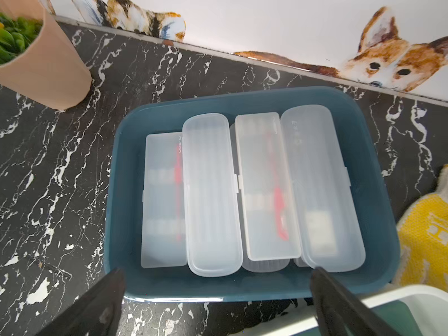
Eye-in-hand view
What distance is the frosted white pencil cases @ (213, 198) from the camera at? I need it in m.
0.269 m
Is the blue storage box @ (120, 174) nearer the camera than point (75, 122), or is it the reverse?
the blue storage box @ (120, 174)
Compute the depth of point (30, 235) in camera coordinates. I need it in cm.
30.4 cm
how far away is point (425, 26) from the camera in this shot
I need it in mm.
285 mm
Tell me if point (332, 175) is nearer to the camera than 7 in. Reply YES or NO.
NO
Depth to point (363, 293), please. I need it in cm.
21.1 cm
